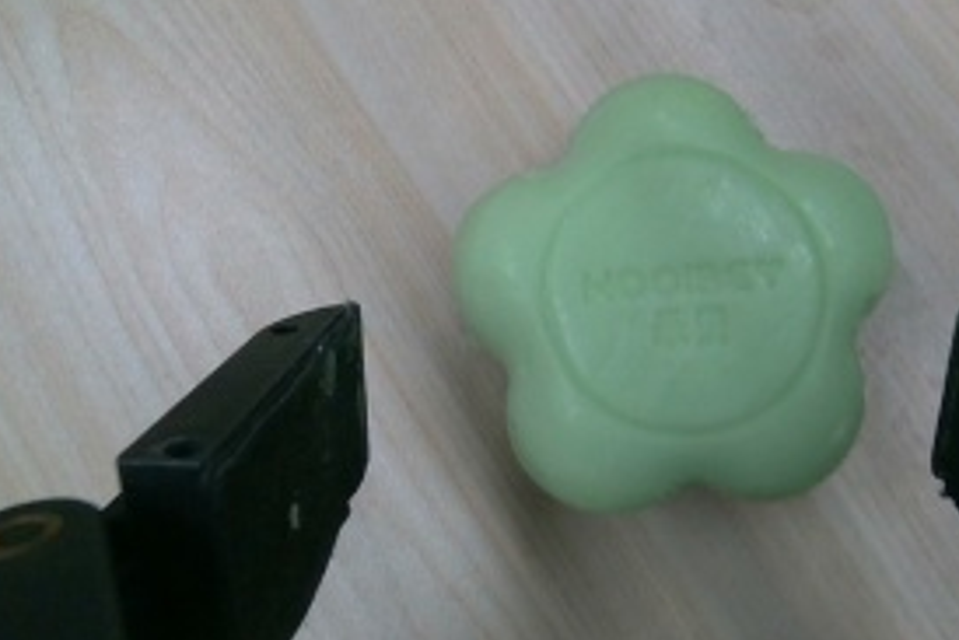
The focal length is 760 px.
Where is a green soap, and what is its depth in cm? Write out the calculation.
Location: (673, 264)
Endpoints: (462, 308), (891, 271)
Size in the image = sqrt((891 - 462)^2 + (308 - 271)^2) = 431 px
True size: about 6.1 cm
Distance = focal length * true size / size in the image = 760 * 6.1 / 431 = 10.8 cm
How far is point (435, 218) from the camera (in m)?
0.139
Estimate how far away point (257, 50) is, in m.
0.142
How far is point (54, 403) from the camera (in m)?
0.135
